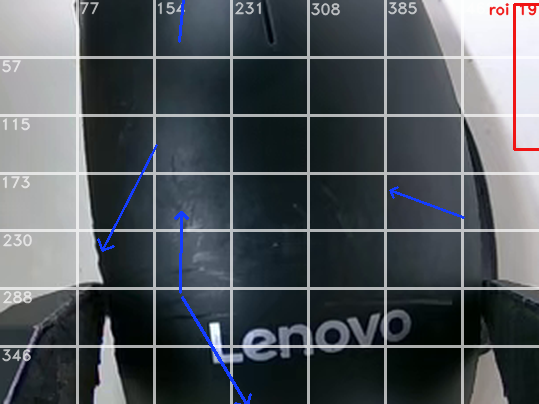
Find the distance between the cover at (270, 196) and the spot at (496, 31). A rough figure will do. ~8 cm
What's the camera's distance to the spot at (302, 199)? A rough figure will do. ~10 cm
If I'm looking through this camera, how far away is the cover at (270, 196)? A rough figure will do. ~10 cm
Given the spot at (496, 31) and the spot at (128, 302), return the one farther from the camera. The spot at (496, 31)
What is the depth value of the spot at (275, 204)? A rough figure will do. ~10 cm
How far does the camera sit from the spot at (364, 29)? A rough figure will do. ~12 cm
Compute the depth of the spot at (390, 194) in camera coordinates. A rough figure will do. ~10 cm
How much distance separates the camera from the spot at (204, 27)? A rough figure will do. ~11 cm
